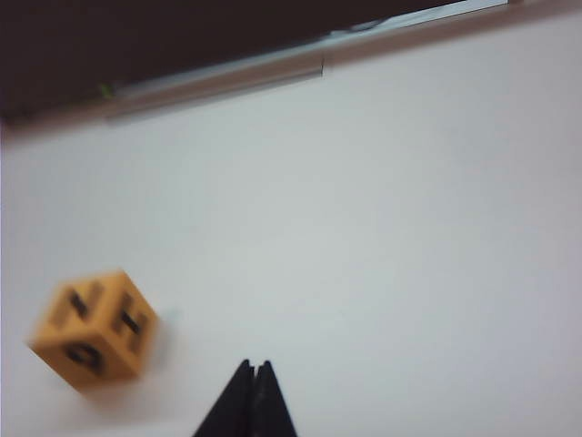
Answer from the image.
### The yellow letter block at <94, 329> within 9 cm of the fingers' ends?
no

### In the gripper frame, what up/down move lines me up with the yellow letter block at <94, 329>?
down by 9.9 cm

